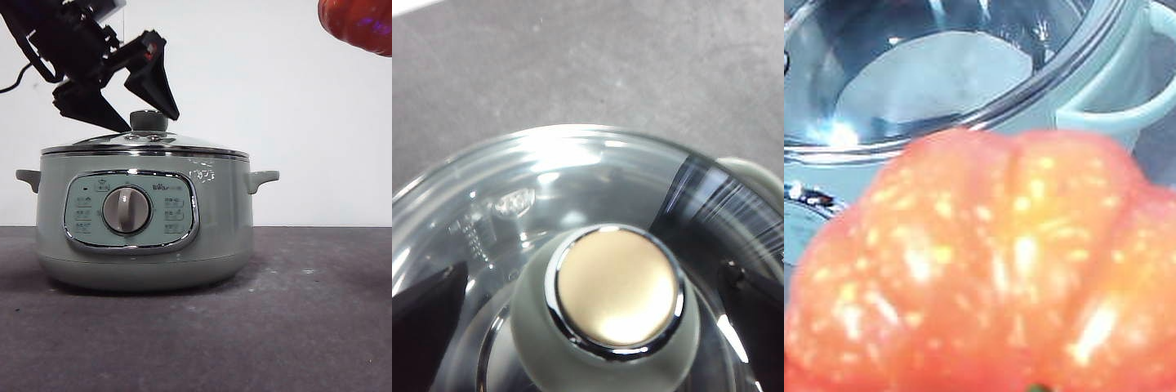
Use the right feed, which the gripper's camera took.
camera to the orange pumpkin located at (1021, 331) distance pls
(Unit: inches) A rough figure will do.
4 in
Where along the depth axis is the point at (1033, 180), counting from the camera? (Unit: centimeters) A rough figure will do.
11 cm
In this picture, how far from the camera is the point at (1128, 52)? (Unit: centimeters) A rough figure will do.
32 cm
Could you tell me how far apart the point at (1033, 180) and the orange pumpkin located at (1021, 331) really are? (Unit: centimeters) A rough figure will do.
2 cm
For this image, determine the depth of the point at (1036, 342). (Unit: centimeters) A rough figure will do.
10 cm
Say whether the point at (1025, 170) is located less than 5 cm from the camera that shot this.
no
